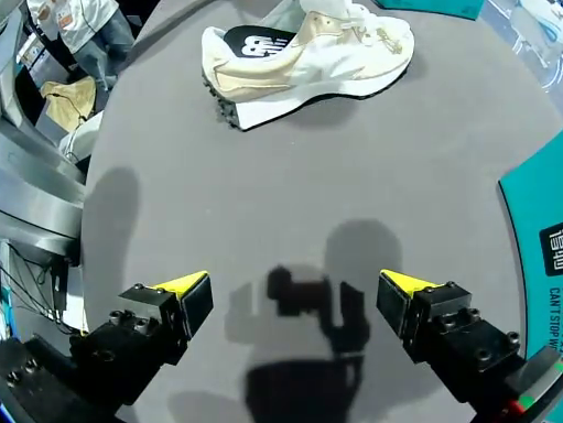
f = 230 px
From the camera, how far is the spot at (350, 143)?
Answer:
24.2 cm
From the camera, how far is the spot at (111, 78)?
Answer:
94.5 cm
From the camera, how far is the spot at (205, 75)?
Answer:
20.9 cm
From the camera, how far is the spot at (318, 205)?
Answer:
23.0 cm
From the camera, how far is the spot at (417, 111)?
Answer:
23.9 cm
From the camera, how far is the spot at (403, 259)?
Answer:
20.2 cm
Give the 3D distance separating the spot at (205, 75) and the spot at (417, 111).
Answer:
25.7 cm
